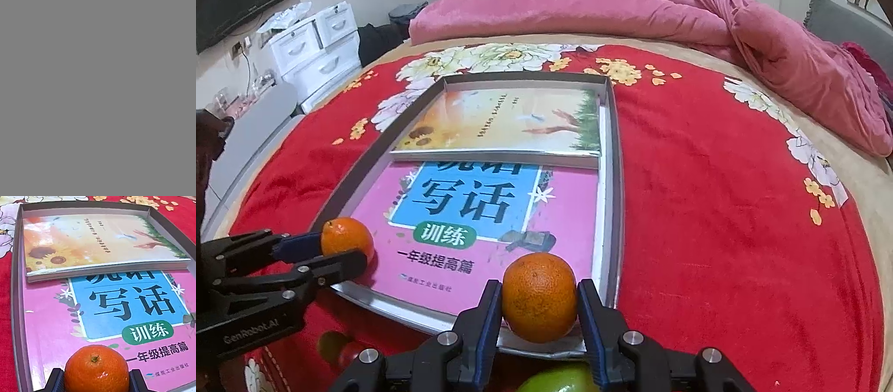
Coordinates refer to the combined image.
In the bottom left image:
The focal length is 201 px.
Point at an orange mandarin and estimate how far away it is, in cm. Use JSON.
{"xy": [96, 376], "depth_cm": 10.0}
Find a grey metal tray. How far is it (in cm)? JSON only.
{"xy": [14, 282], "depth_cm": 15.1}
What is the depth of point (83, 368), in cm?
10.2
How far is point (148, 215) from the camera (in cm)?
30.9
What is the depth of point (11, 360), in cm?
14.2
